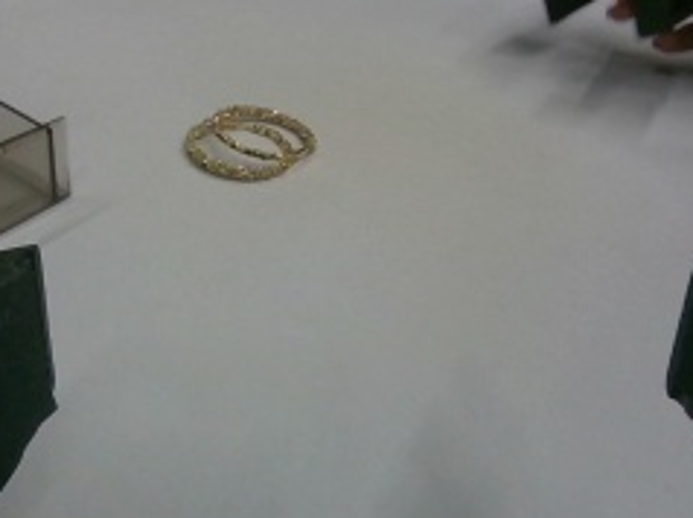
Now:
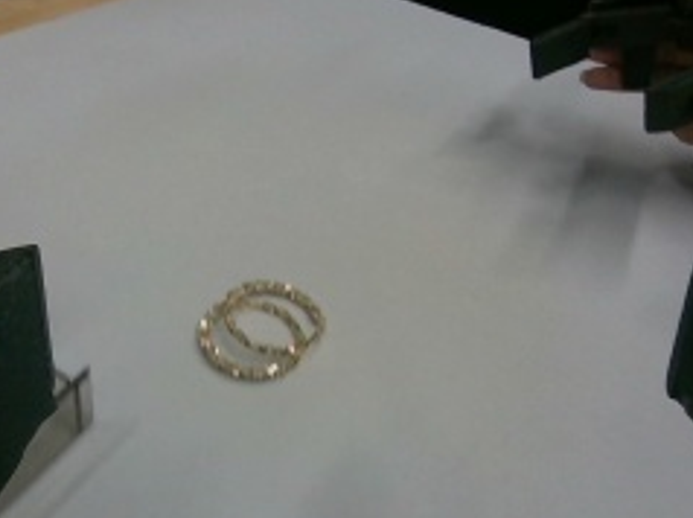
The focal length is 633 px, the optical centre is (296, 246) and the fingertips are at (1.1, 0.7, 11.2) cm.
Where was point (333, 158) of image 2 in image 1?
[335, 32]
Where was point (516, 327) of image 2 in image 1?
[518, 165]
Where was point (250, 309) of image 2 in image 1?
[240, 129]
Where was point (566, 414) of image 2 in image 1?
[566, 233]
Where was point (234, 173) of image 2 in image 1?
[233, 32]
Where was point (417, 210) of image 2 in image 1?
[419, 75]
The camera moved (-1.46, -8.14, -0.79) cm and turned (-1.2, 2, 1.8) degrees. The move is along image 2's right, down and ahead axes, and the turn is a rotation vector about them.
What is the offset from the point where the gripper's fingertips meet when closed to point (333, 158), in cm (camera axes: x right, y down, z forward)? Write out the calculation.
Same point in image 1: (335, 32)
Lens distortion: small
With the camera's turn undone = (335, 32) rotated by (1.2, -2, -1.8) degrees = (306, 17)
Parallax in y = 17 − 158 = -141 px
Pixels from centre = 17 − 246 = -229 px
Depth = (focal length × move down − pixels from centre × move ahead) / parallax = (633 × (-8.14) − (-229) × (-0.79)) / (-141) = (-5152.62 − 180.91) / (-141) = -5333.53 / (-141) = 37.8 cm
Right of the camera = (x − centre x) × depth / focal length = (333 − 296) × 37.8 / 633 = 2.2 cm
Down from the camera = (y − centre y) × depth / focal length = (158 − 246) × 37.8 / 633 = -5.3 cm
Offset = (right, down, depth) − fingertips = (2.2, -5.3, 37.8) − (1.1, 0.7, 11.2) = (1.1, -6.0, 26.6) cm
Between the fingers? no
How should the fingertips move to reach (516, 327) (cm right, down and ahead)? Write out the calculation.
Same point in image 1: (518, 165)
Lens distortion: small
With the camera's turn undone = (518, 165) rotated by (1.2, -2, -1.8) degrees = (491, 146)
Parallax in y = 146 − 327 = -181 px
Pixels from centre = 146 − 246 = -100 px
Depth = (focal length × move down − pixels from centre × move ahead) / parallax = (633 × (-8.14) − (-100) × (-0.79)) / (-181) = (-5152.62 − 79) / (-181) = -5231.62 / (-181) = 28.9 cm
Right of the camera = (x − centre x) × depth / focal length = (516 − 296) × 28.9 / 633 = 10.0 cm
Down from the camera = (y − centre y) × depth / focal length = (327 − 246) × 28.9 / 633 = 3.7 cm
Offset = (right, down, depth) − fingertips = (10.0, 3.7, 28.9) − (1.1, 0.7, 11.2) = (8.9, 3.0, 17.7) cm
Between the fingers? no
